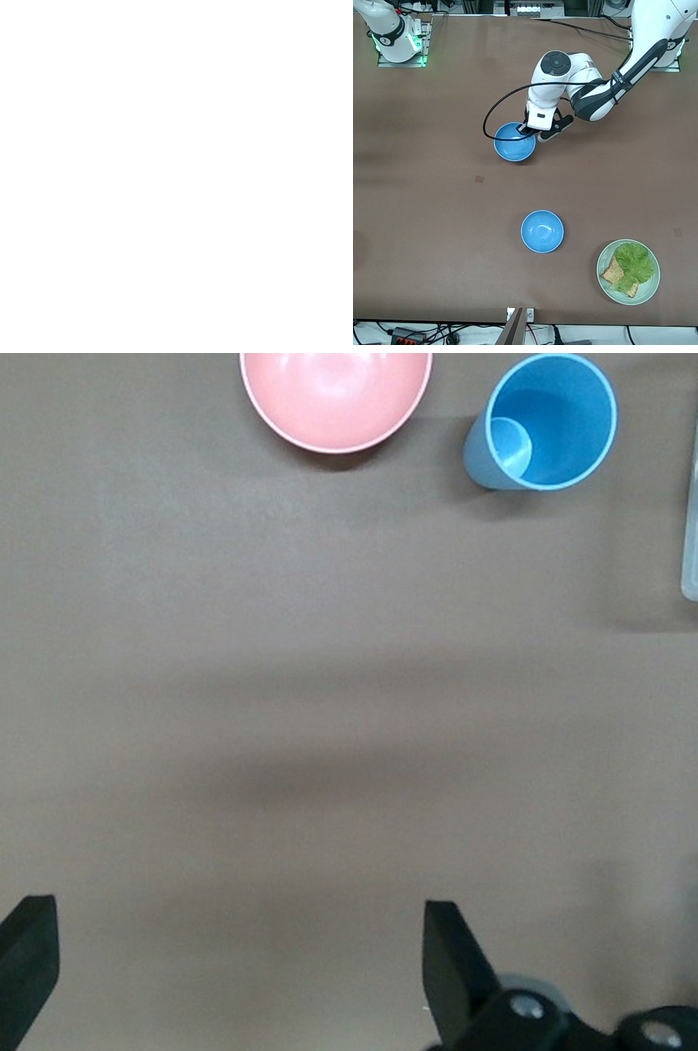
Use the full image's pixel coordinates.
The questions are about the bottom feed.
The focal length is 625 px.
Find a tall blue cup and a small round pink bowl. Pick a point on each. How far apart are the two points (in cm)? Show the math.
Tall blue cup: at (542, 424), depth ≈ 46.2 cm
Small round pink bowl: at (334, 371), depth ≈ 47.2 cm
Difference in the image plane ≈ 16.1 cm
Depth difference = 47.2 - 46.2 = 1.0 cm
Total distance = √(difference in the image plane² + depth difference²) = √(16.1² + 1.0²) = 16.1 cm
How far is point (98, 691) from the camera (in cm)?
52.9
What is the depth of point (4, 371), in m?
0.484
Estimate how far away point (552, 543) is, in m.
0.505
